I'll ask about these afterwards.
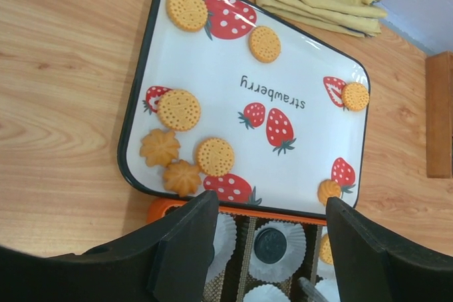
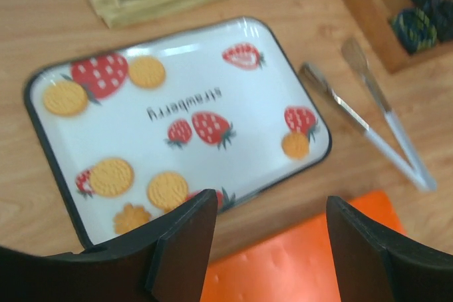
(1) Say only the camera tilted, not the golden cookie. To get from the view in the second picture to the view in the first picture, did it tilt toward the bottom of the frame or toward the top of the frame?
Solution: toward the bottom of the frame
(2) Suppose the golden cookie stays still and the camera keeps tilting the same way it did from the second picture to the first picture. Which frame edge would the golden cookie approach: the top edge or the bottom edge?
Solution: the top edge
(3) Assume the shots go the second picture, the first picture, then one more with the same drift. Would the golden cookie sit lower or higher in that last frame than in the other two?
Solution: higher
